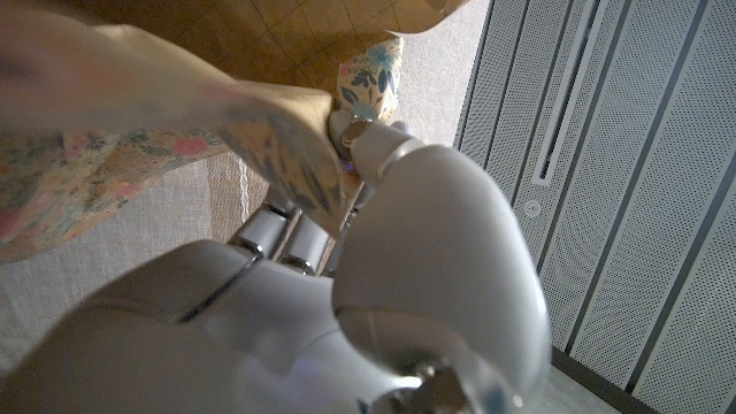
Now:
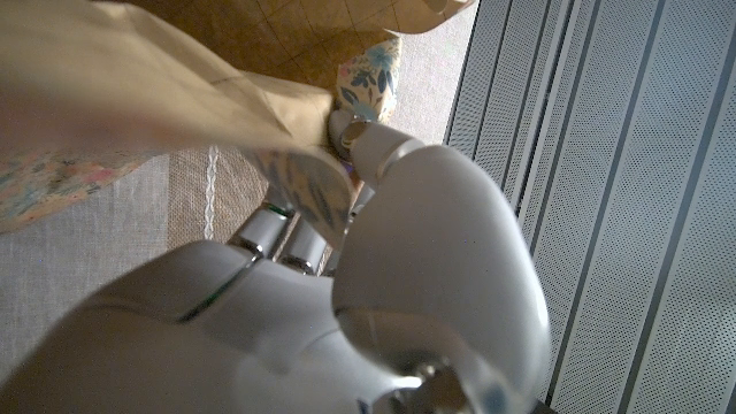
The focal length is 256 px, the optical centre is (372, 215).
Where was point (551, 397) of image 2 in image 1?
[571, 347]
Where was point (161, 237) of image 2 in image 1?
[206, 207]
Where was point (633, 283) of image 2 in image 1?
[668, 237]
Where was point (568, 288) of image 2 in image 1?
[596, 244]
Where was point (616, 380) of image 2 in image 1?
[640, 331]
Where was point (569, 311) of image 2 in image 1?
[596, 266]
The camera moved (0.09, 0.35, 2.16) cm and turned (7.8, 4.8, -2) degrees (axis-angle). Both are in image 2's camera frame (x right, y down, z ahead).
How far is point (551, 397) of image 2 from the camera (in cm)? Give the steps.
Match in image 1: (571, 347)
Lens distortion: small, but non-square pixels can throw off triangulation
Depth ≈ 100.4 cm
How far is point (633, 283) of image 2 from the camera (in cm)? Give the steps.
Match in image 1: (668, 237)
Lens distortion: small
With the camera's turn undone = (668, 237) rotated by (-7.8, -4.8, 2) degrees = (627, 279)
Disparity in x = 627 - 633 = -6 px, too small to triangulate
Depth ≈ 87.9 cm
